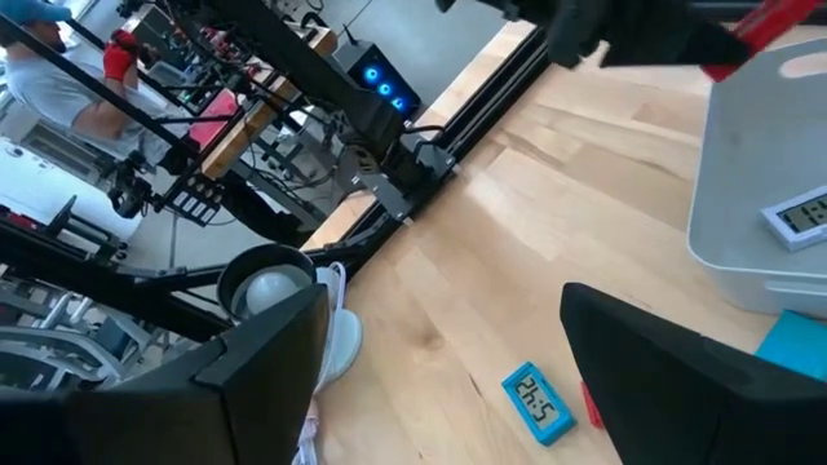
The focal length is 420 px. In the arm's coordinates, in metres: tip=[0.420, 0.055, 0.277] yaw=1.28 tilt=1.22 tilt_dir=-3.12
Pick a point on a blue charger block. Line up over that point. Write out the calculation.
Blue charger block: pixel (794, 346)
Where the gripper would land: below the image
Offset right in the image ~ 0.083 m
Offset up in the image ~ 0.070 m
Image right, in the arm's axes = (cos(yaw), sin(yaw)) = (cos(1.28), sin(1.28)) = (0.287, 0.958)
Image up, in the arm's axes = (-sin(yaw), cos(yaw)) = (-0.958, 0.287)
Move = offset right * image right + offset up * image up = 0.083 * (0.287, 0.958) + 0.070 * (-0.958, 0.287) = (-0.043, 0.100) m
New position = tip + move = (0.420, 0.055) + (-0.043, 0.100) = (0.377, 0.155) m
Length of the move = sqrt((-0.043)**2 + 0.100**2) = 0.109 m
Lined up already (within 0.02 m)? 0.109 >= 0.02, so no
